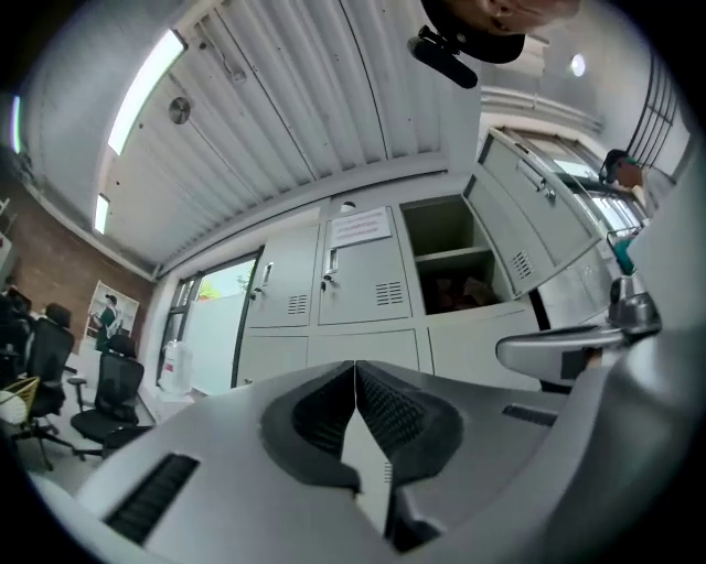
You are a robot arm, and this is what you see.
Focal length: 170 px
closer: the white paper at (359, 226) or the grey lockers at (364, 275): grey lockers
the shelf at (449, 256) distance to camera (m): 0.490
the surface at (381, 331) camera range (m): 0.400
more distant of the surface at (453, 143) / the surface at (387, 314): surface at (453, 143)
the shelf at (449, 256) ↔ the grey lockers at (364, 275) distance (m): 0.284
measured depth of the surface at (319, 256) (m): 0.574
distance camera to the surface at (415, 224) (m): 0.641
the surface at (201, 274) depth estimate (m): 2.333
